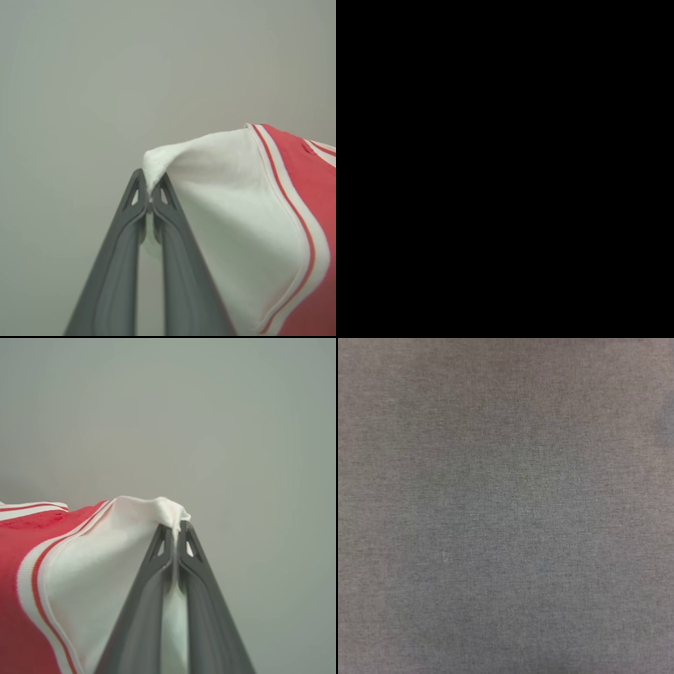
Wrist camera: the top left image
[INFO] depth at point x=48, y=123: 302 millimeters
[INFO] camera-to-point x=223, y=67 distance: 335 millimeters
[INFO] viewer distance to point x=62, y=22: 272 millimeters
